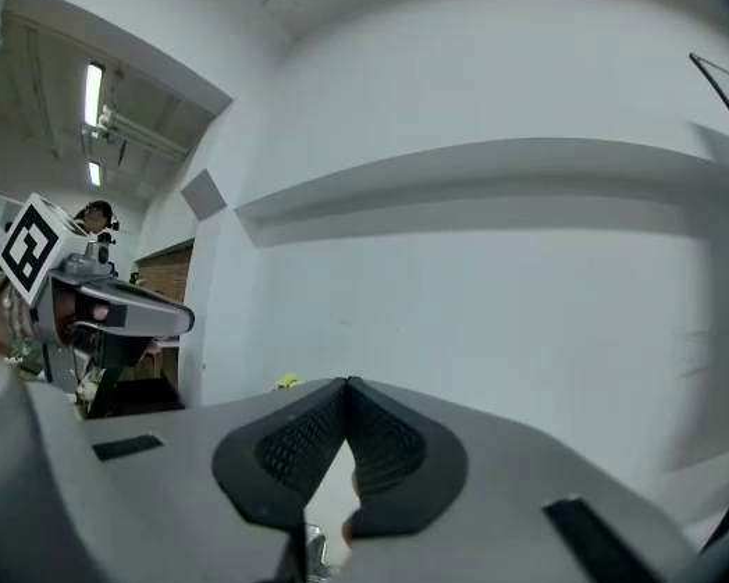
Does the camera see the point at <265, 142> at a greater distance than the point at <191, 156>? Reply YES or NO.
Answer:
NO
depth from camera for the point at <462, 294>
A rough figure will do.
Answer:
53 cm
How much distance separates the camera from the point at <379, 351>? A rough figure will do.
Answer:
62 cm
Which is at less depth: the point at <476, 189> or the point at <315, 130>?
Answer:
the point at <476, 189>
